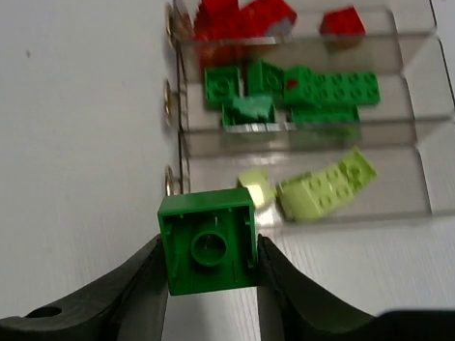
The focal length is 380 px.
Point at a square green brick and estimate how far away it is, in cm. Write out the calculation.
Position in the image: (222, 80)
Endpoints: (204, 87), (240, 87)
Size in the image = 240 − 204 = 36 px
Real size ≈ 3.3 cm
Depth = focal length × real size ÷ size in the image = 380 × 3.3 ÷ 36 = 34.8 cm
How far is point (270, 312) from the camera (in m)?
0.099
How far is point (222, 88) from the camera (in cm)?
35.0
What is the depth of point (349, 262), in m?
0.336
